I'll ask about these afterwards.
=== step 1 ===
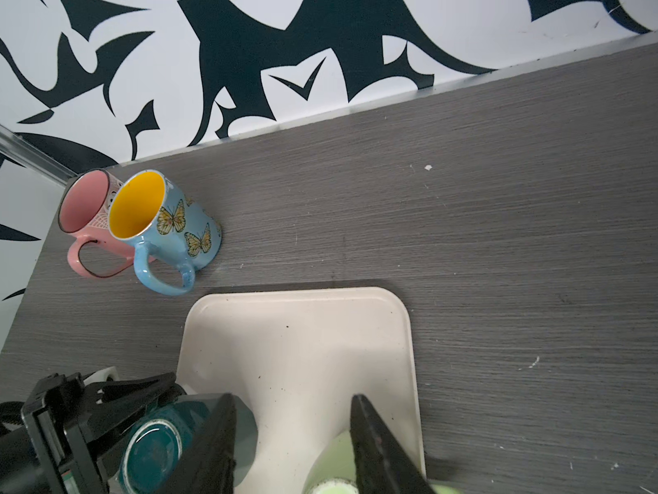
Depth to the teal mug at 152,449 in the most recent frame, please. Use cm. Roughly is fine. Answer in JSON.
{"answer_cm": 19}
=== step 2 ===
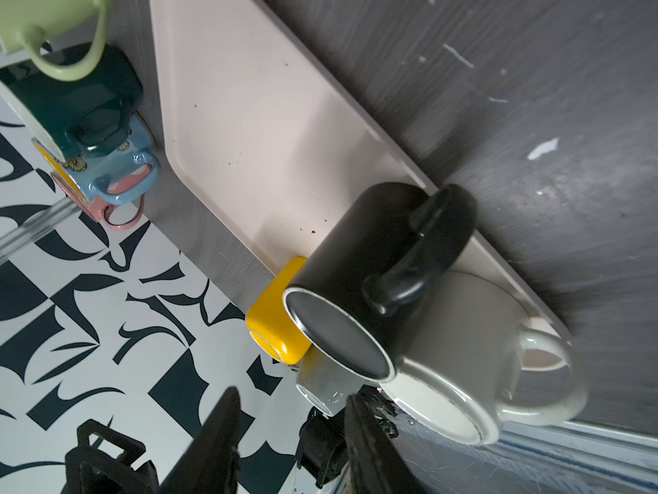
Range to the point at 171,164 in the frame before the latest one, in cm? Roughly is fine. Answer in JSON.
{"answer_cm": 47}
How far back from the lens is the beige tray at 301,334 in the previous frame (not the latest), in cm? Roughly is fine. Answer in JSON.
{"answer_cm": 31}
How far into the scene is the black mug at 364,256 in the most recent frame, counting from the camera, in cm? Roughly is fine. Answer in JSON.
{"answer_cm": 16}
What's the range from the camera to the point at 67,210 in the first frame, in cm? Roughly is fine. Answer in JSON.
{"answer_cm": 32}
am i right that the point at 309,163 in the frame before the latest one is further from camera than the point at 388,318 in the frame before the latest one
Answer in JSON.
{"answer": true}
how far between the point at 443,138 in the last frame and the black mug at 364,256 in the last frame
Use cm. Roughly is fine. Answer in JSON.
{"answer_cm": 8}
